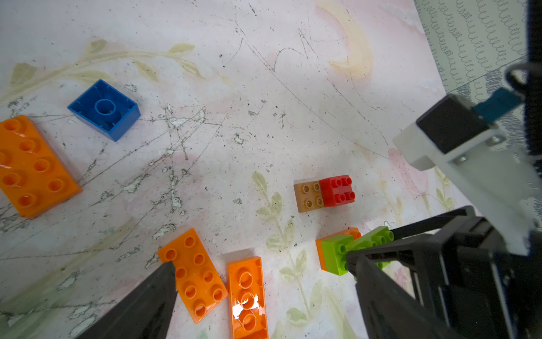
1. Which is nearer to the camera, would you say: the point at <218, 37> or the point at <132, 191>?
the point at <132, 191>
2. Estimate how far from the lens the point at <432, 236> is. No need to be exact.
12 centimeters
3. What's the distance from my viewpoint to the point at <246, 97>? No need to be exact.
23 centimeters
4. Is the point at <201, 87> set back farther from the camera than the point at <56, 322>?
yep
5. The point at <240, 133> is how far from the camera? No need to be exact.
22 centimeters
